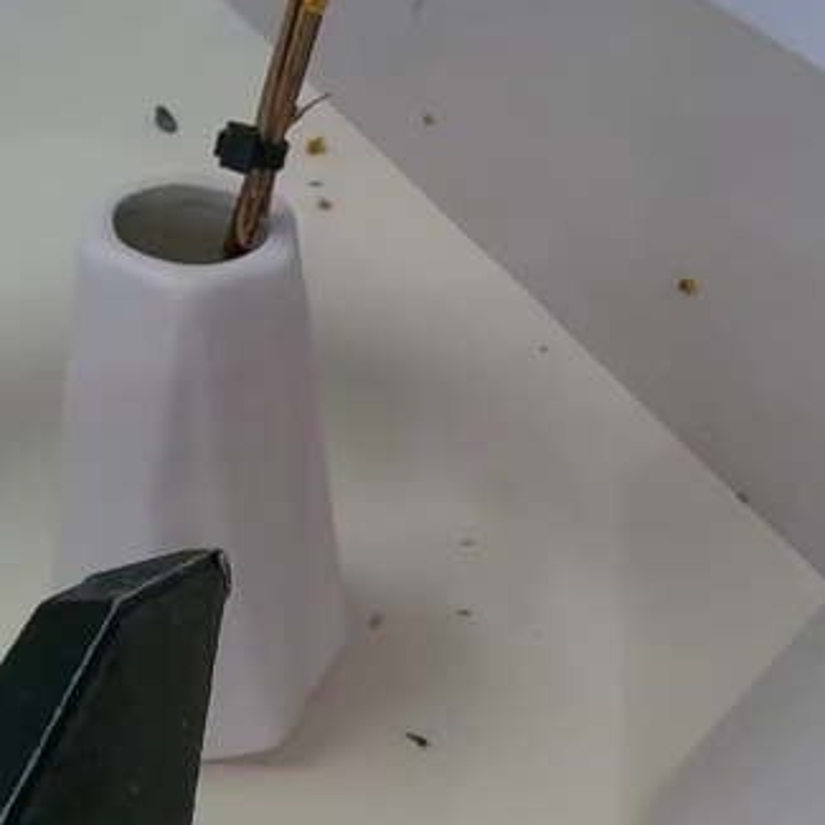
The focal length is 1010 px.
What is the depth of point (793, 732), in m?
0.204
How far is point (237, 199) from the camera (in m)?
0.211
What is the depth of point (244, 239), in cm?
20.5
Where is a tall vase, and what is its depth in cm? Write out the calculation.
Location: (194, 420)
Opposite edges: (65, 486), (322, 454)
Size in the image = sqrt((322 - 65)^2 + (486 - 454)^2) = 259 px
Actual size ≈ 5.7 cm
Depth = focal length * actual size / size in the image = 1010 * 5.7 / 259 = 22.2 cm
